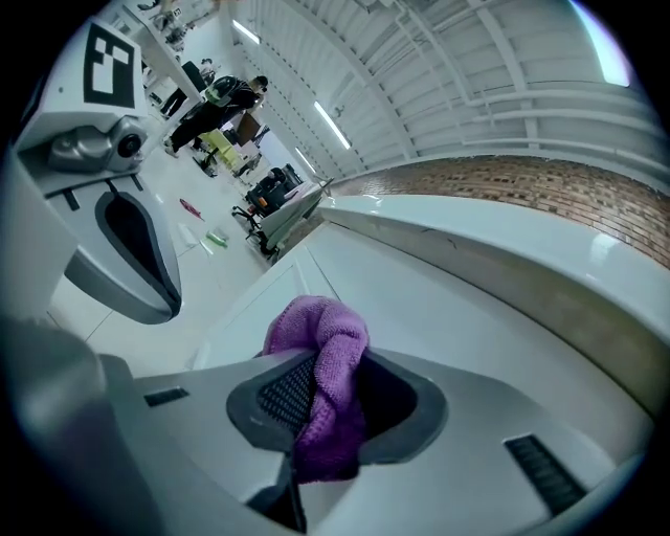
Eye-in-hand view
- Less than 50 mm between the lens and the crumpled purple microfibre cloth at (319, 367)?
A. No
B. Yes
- A
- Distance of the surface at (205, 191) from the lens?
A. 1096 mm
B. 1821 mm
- B
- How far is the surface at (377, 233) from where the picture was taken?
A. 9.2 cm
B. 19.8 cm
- B
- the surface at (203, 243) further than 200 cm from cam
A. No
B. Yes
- A
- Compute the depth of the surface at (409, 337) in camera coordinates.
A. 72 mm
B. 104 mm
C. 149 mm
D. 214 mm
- B
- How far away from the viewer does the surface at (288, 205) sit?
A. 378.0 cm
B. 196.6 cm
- B
